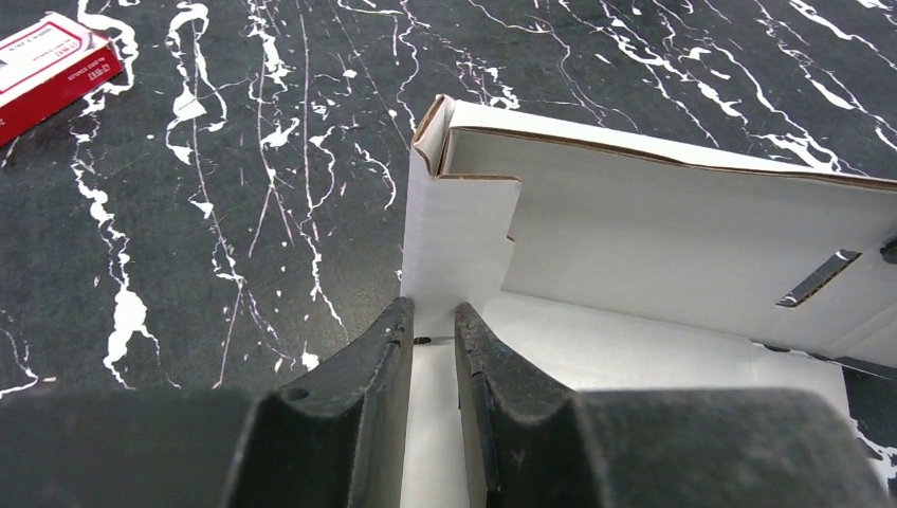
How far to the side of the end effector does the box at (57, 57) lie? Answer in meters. left: 0.171
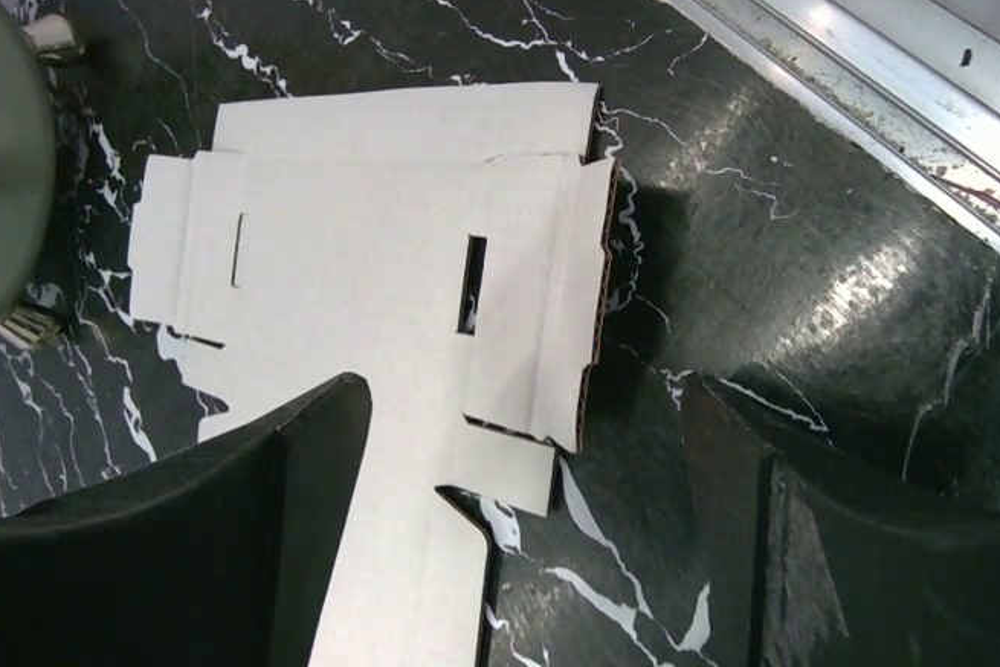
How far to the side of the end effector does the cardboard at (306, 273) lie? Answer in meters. left: 0.085
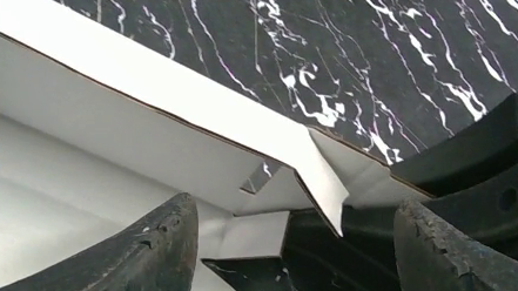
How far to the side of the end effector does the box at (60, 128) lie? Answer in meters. left: 0.091
